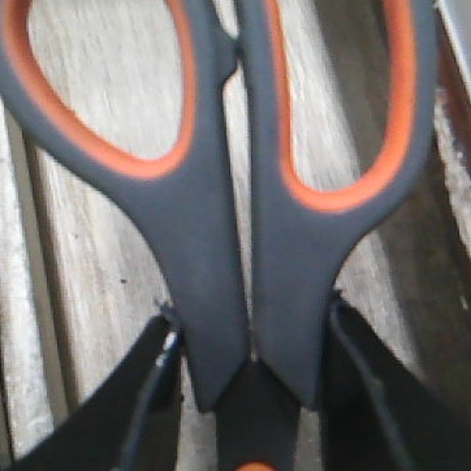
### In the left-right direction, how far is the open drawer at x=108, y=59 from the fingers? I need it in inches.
left by 1.8 inches

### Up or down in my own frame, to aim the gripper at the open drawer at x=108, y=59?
up

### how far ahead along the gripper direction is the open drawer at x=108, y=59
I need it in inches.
about 4.7 inches

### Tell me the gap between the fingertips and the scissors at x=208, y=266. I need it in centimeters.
about 2.6 centimeters

